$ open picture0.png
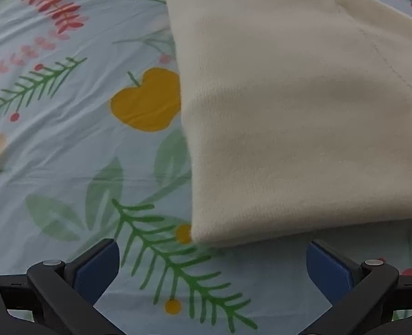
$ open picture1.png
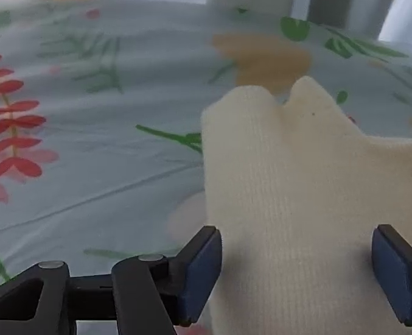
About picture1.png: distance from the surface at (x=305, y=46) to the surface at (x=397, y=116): 3.2 inches.
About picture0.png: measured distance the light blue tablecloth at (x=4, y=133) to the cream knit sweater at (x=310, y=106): 9.8 inches.
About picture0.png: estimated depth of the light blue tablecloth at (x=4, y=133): 10.3 inches.
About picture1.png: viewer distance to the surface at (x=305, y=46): 11.5 inches.
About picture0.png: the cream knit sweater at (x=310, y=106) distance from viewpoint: 8.3 inches.
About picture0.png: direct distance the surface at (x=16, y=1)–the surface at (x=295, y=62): 14.2 inches.
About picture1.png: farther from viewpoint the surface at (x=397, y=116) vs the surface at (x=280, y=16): The surface at (x=280, y=16).
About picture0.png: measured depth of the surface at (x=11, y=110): 10.8 inches.
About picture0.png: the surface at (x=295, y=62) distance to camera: 8.8 inches.
